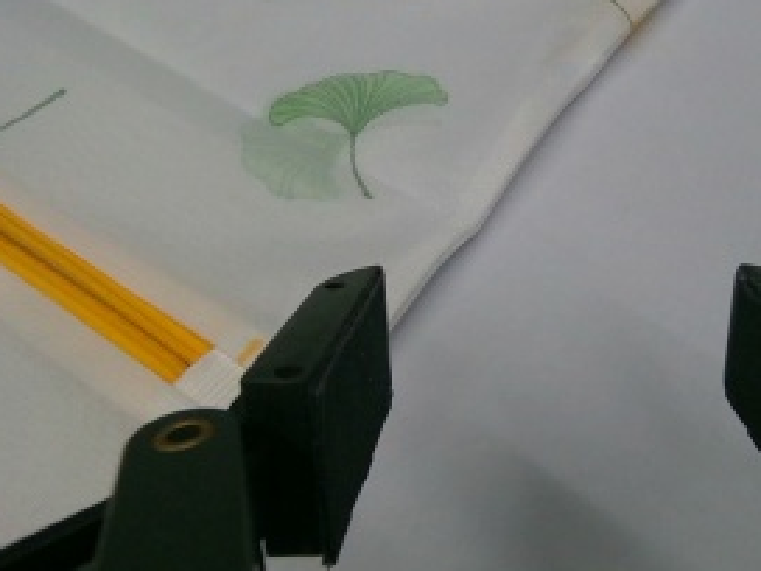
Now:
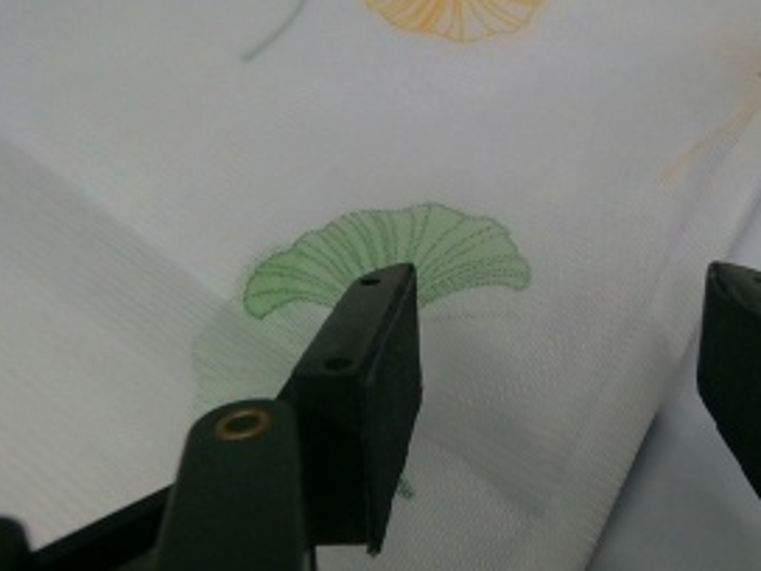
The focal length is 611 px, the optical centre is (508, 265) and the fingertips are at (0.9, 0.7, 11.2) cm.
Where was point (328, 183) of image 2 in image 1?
[325, 63]
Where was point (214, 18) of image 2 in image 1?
out of view
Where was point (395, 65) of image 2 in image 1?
[370, 1]
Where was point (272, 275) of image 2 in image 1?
[286, 104]
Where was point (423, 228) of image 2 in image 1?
[388, 84]
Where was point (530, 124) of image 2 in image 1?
[461, 31]
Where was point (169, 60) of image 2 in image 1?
out of view
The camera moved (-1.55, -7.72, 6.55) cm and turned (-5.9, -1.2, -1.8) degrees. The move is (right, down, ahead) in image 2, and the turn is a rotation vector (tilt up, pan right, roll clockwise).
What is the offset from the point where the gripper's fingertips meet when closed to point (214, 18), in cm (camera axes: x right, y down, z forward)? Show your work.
In image 1: out of view, so can't triangulate
Estimated depth ≈ 16.7 cm
Right of the camera = (x - centre x) · depth / focal length = (214 - 508) · 16.7 / 611 = -8.0 cm
Down from the camera = (y - centre y) · depth / focal length = (18 - 265) · 16.7 / 611 = -6.8 cm
From the fingertips = (right, down, depth) - fingertips = (-8.0, -6.8, 16.7) - (0.9, 0.7, 11.2) = (-8.9, -7.5, 5.5) cm
Is that point where the fingertips would close? no
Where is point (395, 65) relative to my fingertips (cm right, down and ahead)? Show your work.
In image 1: (370, 1)
Lens distortion: small
With the camera's turn undone = (370, 1) rotated by (5.9, 1.2, 1.8) degrees = (386, -80)
Disparity in y = -80 - 65 = -145 px
Pixels from centre = -80 - 265 = -345 px
Depth = (focal length · move down - pixels from centre · move ahead) / disparity = (611 · (-7.72) - (-345) · 6.55) / (-145) = (-4716.92 - (-2259.75)) / (-145) = -2457.17 / (-145) = 16.9 cm
Right of the camera = (x - centre x) · depth / focal length = (395 - 508) · 16.9 / 611 = -3.1 cm
Down from the camera = (y - centre y) · depth / focal length = (65 - 265) · 16.9 / 611 = -5.5 cm
From the fingertips = (right, down, depth) - fingertips = (-3.1, -5.5, 16.9) - (0.9, 0.7, 11.2) = (-4.0, -6.2, 5.7) cm
Is that point where the fingertips would close? no
